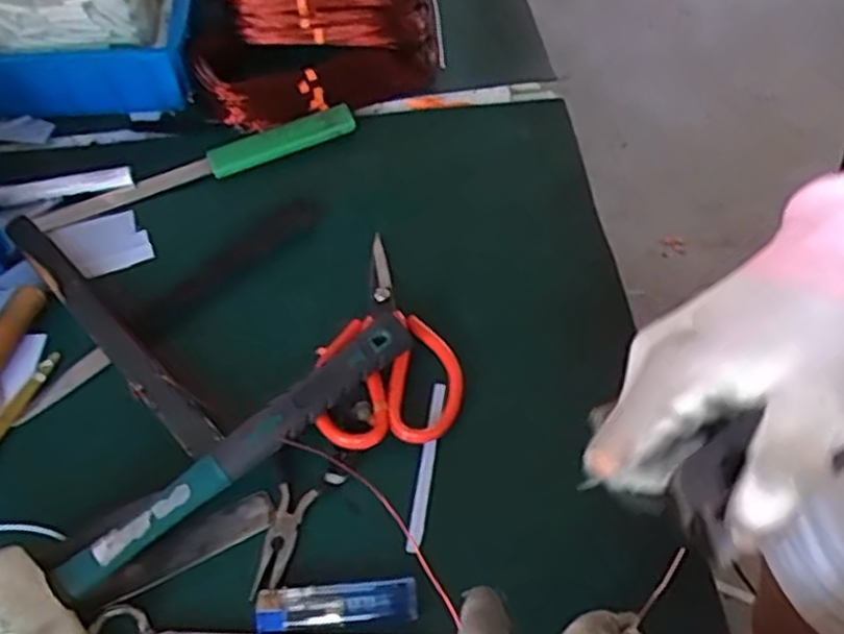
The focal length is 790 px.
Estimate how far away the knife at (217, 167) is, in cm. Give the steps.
Edges: (38, 226), (352, 116)
Physical size across the line of sight ≈ 25.6 cm
Size in the image = √((352 − 38)² + (226 − 116)²) = 333 px
Depth = focal length × physical size ÷ size in the image = 790 × 25.6 ÷ 333 = 60.7 cm
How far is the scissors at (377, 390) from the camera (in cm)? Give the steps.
Edges: (377, 233), (377, 445)
Physical size across the line of sight ≈ 13.8 cm
Size in the image = 445 − 233 = 212 px
Depth = focal length × physical size ÷ size in the image = 790 × 13.8 ÷ 212 = 51.4 cm
